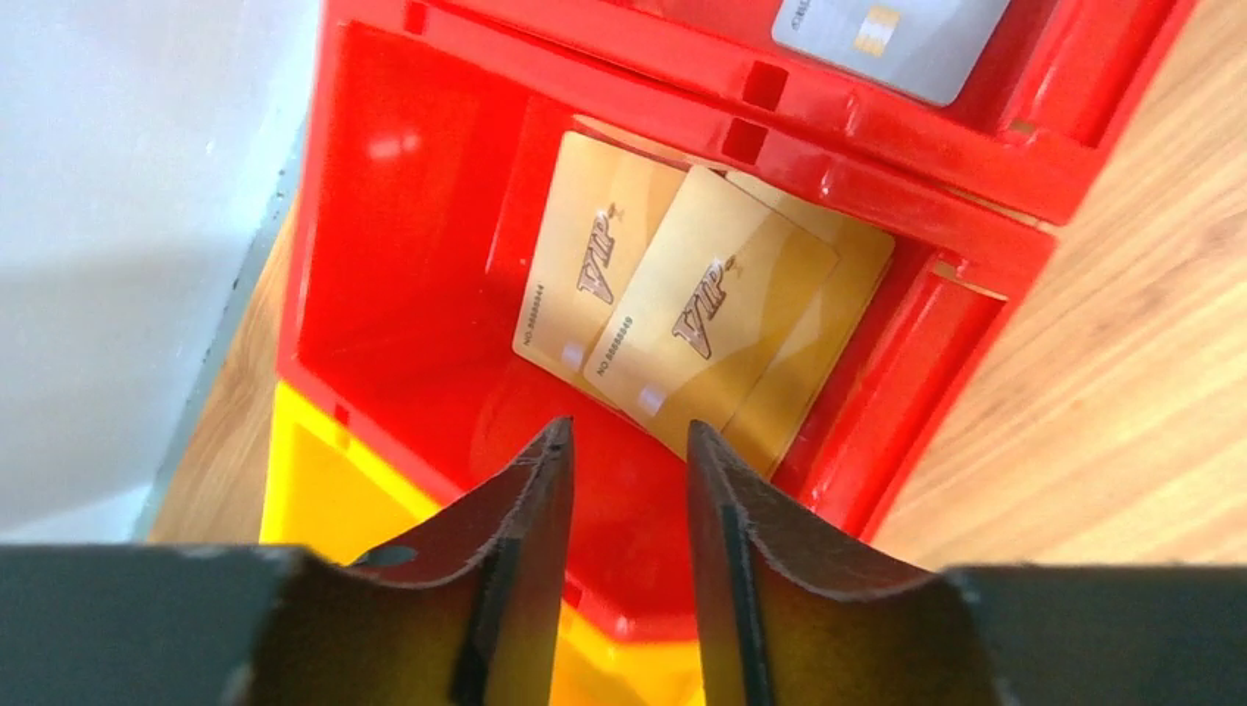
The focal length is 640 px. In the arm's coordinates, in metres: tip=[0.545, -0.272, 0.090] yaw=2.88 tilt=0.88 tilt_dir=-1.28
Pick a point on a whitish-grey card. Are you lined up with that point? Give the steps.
Whitish-grey card: at (890, 36)
Going straight down, the gripper lands at: (734, 387)
Gap right in the image ≈ 0.040 m
Gap up in the image ≈ 0.098 m
Image right, in the arm's axes = (cos(yaw), sin(yaw)) = (cos(2.88), sin(2.88)) = (-0.966, 0.259)
Image up, in the arm's axes = (-sin(yaw), cos(yaw)) = (-0.259, -0.966)
Move = gap right × image right + gap up × image up = 0.040 × (-0.966, 0.259) + 0.098 × (-0.259, -0.966) = (-0.064, -0.084) m
Goal = tip + move = (0.545, -0.272) + (-0.064, -0.084) = (0.481, -0.356) m
Distance to move = √((-0.064)² + (-0.084)²) = 0.106 m
Lined up (within 0.02 m)? 0.106 ≥ 0.02, so no
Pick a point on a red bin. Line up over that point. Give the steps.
Red bin: at (397, 193)
Going straight down, the gripper lands at: (734, 387)
Gap right in the image ≈ -0.093 m
Gap up in the image ≈ 0.058 m
Image right, in the arm's axes = (cos(yaw), sin(yaw)) = (cos(2.88), sin(2.88)) = (-0.966, 0.259)
Image up, in the arm's axes = (-sin(yaw), cos(yaw)) = (-0.259, -0.966)
Move = gap right × image right + gap up × image up = -0.093 × (-0.966, 0.259) + 0.058 × (-0.259, -0.966) = (0.075, -0.080) m
Goal = tip + move = (0.545, -0.272) + (0.075, -0.080) = (0.620, -0.352) m
Distance to move = √(0.075² + (-0.080)²) = 0.110 m
Lined up before the move (within 0.02 m)? 0.110 ≥ 0.02, so no
